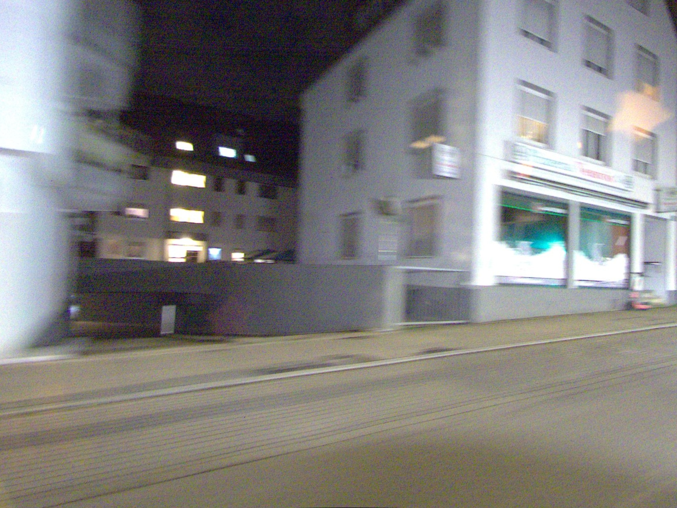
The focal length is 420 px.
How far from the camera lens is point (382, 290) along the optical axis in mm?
9368

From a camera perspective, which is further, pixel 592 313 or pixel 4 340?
pixel 592 313

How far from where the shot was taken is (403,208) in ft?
43.3

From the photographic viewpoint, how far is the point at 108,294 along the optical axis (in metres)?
27.7

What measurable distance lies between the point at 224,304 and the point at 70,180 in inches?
557

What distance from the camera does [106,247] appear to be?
29597mm

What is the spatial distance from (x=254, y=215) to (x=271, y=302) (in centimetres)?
2128

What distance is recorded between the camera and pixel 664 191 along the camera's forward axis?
1398 cm

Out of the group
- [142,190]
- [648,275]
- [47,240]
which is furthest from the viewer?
[142,190]

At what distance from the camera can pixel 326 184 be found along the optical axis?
1820cm

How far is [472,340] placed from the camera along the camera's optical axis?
7.91m

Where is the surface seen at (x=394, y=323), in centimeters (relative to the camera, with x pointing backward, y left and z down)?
(-936, -128, 151)

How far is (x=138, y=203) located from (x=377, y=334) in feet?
92.4

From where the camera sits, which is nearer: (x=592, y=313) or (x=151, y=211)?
(x=592, y=313)

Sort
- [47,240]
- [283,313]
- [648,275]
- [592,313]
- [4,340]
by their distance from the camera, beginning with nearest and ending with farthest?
1. [4,340]
2. [47,240]
3. [592,313]
4. [283,313]
5. [648,275]

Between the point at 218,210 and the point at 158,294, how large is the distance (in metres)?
9.25

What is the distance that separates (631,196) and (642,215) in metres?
1.21

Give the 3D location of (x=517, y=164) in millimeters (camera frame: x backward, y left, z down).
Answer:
(-11303, -4927, -2351)

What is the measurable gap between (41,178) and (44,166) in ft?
3.91

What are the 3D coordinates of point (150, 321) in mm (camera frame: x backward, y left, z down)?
(-27019, 12019, 4189)

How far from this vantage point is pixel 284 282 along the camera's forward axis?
14641mm

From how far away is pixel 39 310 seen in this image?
9.46m
